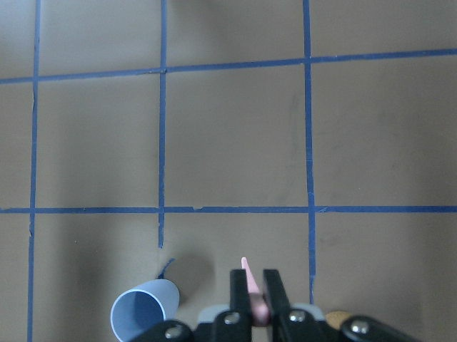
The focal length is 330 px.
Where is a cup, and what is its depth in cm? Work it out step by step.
Location: (138, 316)
Opposite edges: (111, 324), (177, 289)
Apparent size = sqrt((177 - 111)**2 + (324 - 289)**2) = 75 px
Real size ~ 11.2 cm
Depth = focal length * real size / apparent size = 330 * 11.2 / 75 = 49.3 cm
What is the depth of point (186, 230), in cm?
54.9
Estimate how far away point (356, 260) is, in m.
0.51
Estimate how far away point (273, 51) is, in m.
0.54
